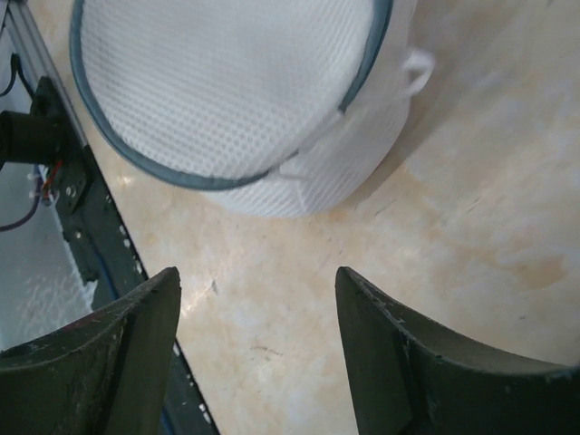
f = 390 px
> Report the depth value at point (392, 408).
0.084 m
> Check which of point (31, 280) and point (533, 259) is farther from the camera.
point (31, 280)
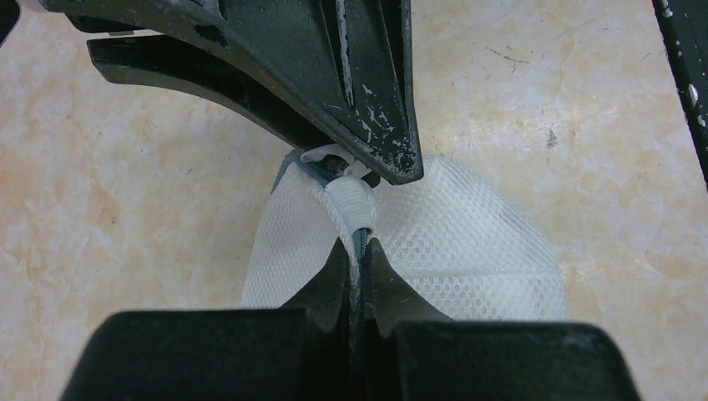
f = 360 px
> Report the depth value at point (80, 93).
0.353 m
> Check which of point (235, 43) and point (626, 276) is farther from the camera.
point (626, 276)
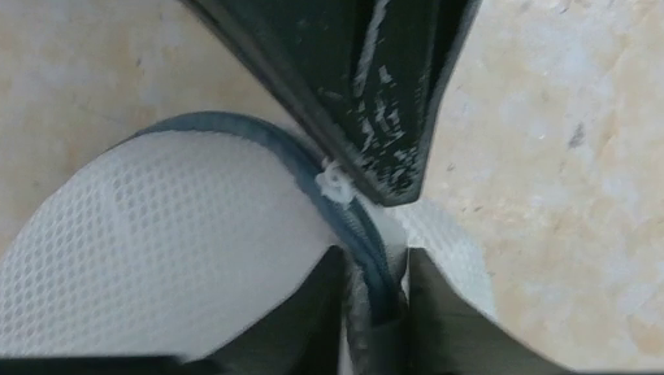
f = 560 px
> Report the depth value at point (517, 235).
0.252 m
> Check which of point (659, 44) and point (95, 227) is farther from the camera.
point (659, 44)
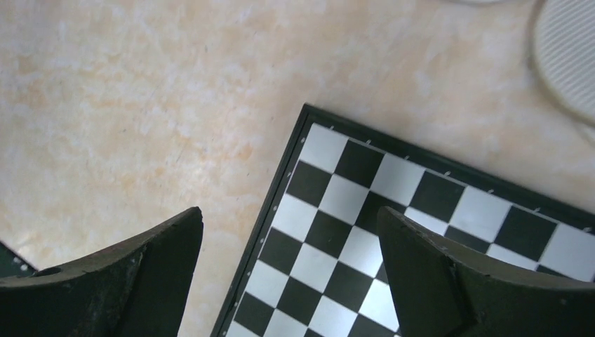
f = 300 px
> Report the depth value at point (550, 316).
0.050 m
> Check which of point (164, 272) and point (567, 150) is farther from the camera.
point (567, 150)
